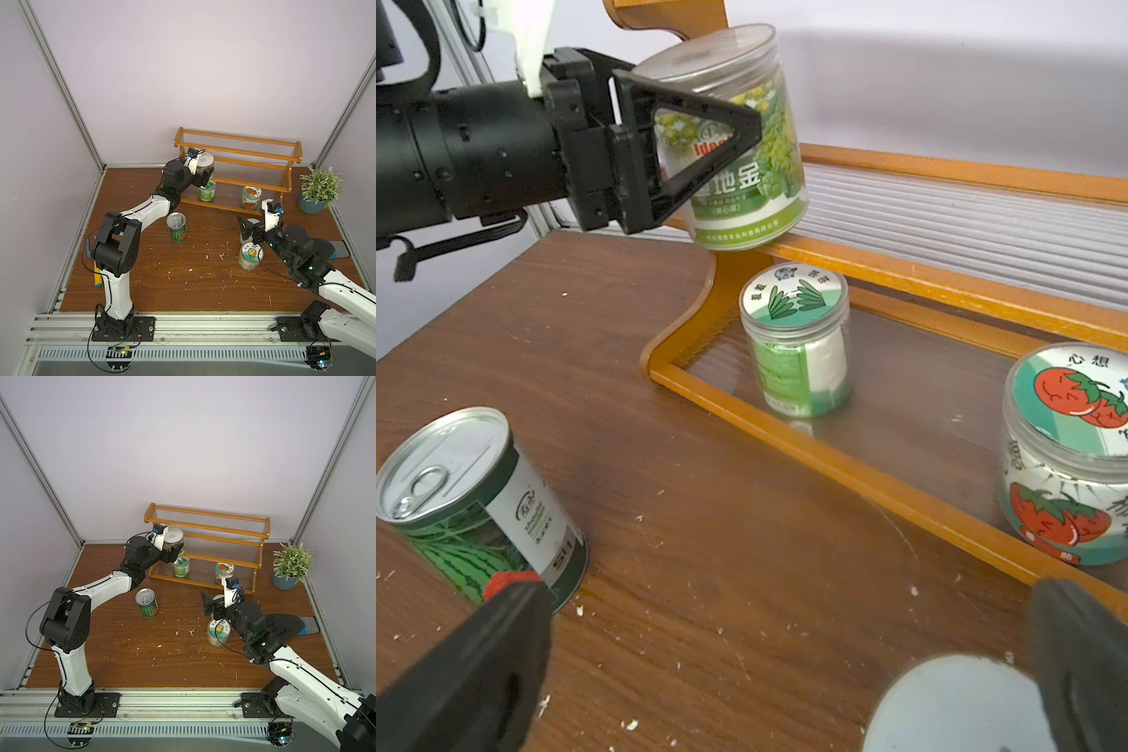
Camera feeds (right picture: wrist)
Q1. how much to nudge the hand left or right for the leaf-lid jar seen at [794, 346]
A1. Right 2.0 cm.

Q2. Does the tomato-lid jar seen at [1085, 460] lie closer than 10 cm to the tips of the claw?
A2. No.

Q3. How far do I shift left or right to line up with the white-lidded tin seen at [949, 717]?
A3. Right 6.6 cm.

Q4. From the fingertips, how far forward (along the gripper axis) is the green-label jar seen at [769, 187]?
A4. 24.2 cm.

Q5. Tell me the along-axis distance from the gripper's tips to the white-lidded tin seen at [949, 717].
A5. 4.5 cm.

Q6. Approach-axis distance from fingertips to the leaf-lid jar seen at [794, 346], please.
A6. 26.3 cm.

